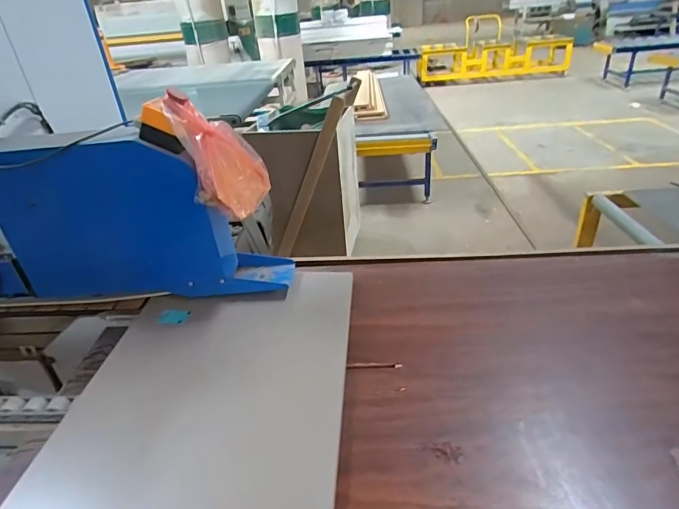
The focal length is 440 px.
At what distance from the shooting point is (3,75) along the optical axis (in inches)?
40.41

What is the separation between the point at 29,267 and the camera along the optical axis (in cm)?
94.4

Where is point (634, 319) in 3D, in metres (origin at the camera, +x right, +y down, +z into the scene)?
(0.582, 0.127, 0.860)

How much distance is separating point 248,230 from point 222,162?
0.492 meters

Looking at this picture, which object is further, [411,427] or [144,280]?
[144,280]

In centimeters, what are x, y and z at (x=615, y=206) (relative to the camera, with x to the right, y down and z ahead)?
(121.4, -21.1, 191.8)

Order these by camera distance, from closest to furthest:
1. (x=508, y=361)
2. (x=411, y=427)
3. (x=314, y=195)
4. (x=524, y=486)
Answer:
(x=524, y=486) → (x=411, y=427) → (x=508, y=361) → (x=314, y=195)

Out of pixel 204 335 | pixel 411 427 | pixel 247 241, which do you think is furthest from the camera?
pixel 247 241

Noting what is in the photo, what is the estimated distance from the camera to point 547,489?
598mm

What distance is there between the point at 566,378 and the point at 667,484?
7.87 inches

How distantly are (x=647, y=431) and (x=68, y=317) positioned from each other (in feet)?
3.804

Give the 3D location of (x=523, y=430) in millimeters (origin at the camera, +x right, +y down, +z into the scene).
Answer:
(286, 274, 676)

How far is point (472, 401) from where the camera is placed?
73.1 centimetres

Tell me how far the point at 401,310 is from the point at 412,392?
0.197 metres

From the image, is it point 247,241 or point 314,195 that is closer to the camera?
point 247,241

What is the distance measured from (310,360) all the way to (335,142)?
61.53 inches

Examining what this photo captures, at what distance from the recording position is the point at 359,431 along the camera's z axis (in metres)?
0.679

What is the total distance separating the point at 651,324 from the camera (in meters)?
0.848

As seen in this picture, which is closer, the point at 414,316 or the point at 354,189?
the point at 414,316

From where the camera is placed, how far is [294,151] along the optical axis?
90.43 inches

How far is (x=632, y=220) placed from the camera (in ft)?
5.942

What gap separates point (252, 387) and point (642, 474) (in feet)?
2.079

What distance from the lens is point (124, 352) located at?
0.813m
